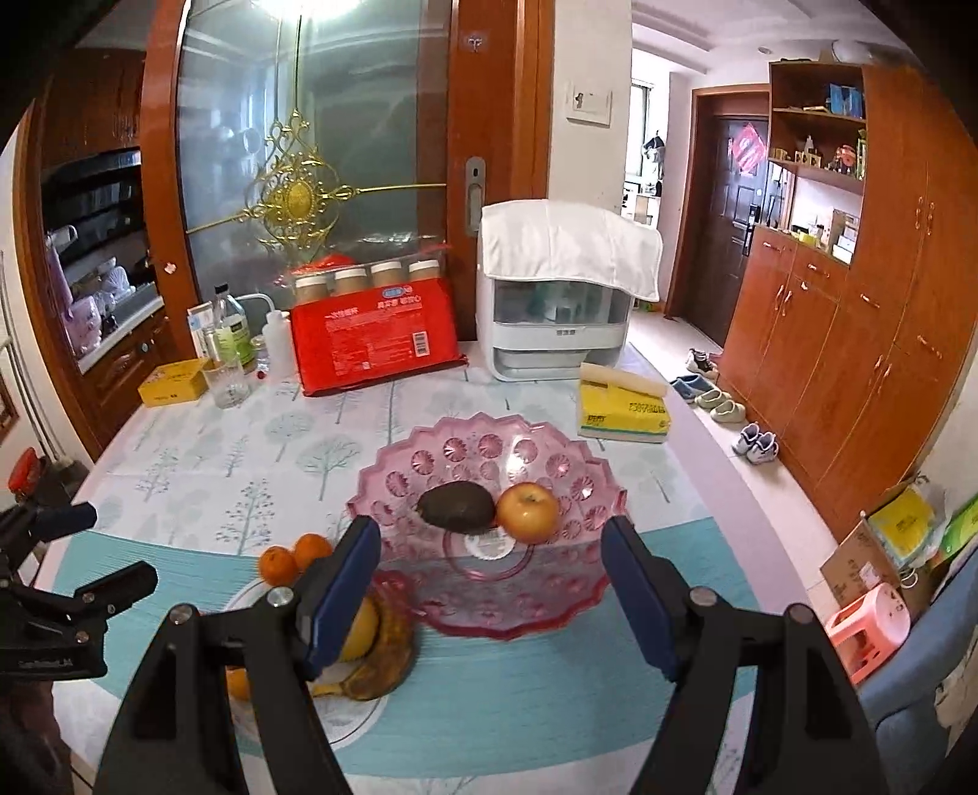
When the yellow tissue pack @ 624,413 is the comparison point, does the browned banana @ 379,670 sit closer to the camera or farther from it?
closer

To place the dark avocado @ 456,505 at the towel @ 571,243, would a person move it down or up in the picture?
up

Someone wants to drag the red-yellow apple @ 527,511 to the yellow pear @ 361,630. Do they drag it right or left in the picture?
left

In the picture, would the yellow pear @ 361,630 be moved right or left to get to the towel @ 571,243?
right

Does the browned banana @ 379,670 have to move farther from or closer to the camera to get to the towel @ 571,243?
farther

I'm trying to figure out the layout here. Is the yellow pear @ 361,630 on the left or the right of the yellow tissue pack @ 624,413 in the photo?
left

